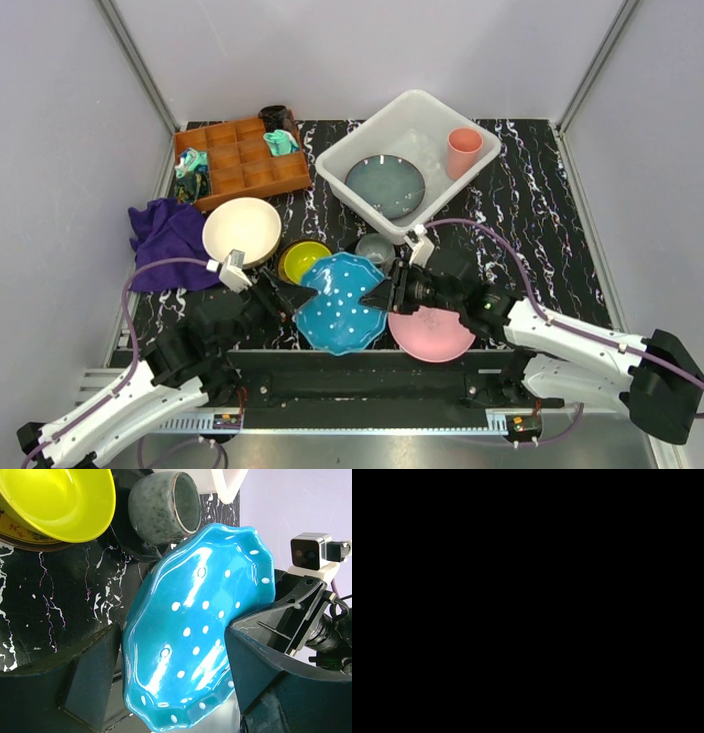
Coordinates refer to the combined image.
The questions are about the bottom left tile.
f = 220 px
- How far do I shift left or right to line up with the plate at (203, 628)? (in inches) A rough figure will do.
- Right 1 in.
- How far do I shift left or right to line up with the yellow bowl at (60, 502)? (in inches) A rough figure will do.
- Left 5 in.
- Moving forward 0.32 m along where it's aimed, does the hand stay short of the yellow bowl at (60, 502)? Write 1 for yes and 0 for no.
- 0
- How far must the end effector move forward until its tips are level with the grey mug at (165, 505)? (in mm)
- 178 mm.
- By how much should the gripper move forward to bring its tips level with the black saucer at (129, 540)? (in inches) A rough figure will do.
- 7 in.
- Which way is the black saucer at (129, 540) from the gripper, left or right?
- Left.
